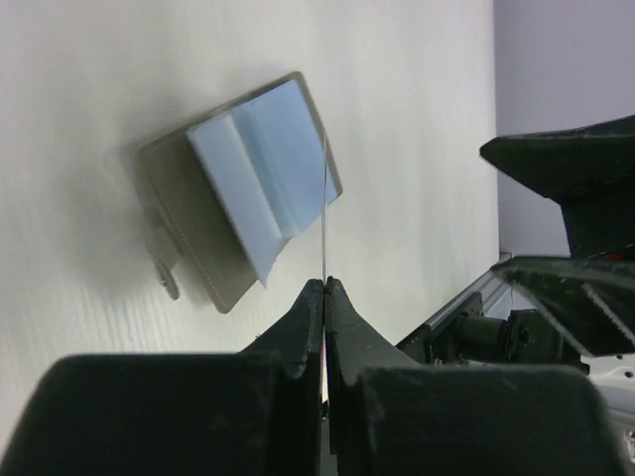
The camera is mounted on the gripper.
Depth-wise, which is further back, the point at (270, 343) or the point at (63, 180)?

the point at (63, 180)

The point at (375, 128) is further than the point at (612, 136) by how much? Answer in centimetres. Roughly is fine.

19 cm

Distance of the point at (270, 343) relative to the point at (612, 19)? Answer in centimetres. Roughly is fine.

80 cm

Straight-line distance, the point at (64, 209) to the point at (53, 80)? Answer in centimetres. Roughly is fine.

6 cm

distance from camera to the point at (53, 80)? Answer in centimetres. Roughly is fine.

17 cm

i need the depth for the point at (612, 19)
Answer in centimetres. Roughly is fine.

61 cm

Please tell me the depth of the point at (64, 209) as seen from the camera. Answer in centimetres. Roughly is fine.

18 cm

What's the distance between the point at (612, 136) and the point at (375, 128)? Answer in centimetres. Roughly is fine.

22 cm

